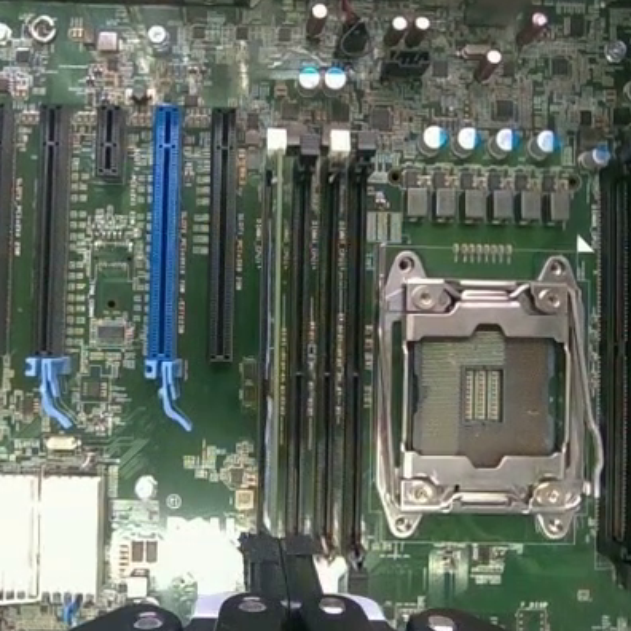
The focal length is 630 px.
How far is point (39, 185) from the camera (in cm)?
22.8
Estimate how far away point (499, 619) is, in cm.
22.7
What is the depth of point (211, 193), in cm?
22.7
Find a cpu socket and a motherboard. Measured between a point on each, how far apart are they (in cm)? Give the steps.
Cpu socket: pixel (483, 415), depth ≈ 22.6 cm
Motherboard: pixel (274, 266), depth ≈ 21.1 cm
Difference in the image plane ≈ 9.2 cm
Depth difference = 22.6 − 21.1 = 1.5 cm
Distance = √(difference in the image plane² + depth difference²) = √(9.2² + 1.5²) = 9.3 cm
